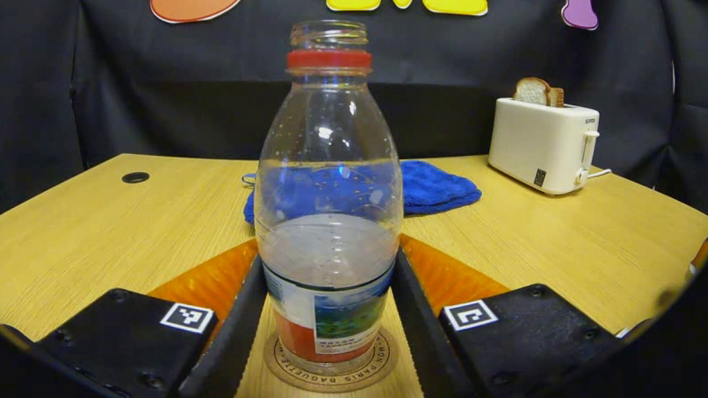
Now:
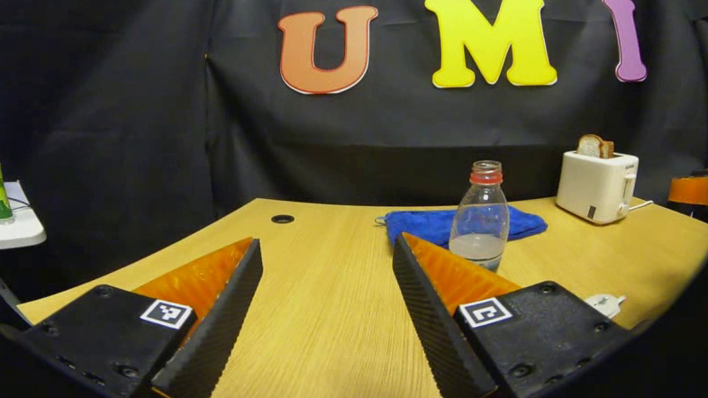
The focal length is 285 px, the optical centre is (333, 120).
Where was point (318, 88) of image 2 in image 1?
[188, 16]
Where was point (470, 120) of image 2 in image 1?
[374, 50]
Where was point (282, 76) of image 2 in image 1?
[151, 5]
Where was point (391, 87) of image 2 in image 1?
[275, 12]
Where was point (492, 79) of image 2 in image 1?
[403, 3]
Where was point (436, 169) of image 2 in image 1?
hidden
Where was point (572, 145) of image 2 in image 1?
[507, 90]
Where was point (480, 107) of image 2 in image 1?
[387, 36]
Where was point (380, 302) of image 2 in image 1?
hidden
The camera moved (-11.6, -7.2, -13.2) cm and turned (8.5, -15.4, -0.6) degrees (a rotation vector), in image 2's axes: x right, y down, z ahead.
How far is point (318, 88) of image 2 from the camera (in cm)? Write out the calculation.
Same point in image 1: (188, 16)
Lens distortion: too large to triangulate
Estimated depth ≈ 74.4 cm
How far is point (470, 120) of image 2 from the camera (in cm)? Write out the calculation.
Same point in image 1: (374, 50)
Lens distortion: too large to triangulate
Estimated depth ≈ 63.6 cm
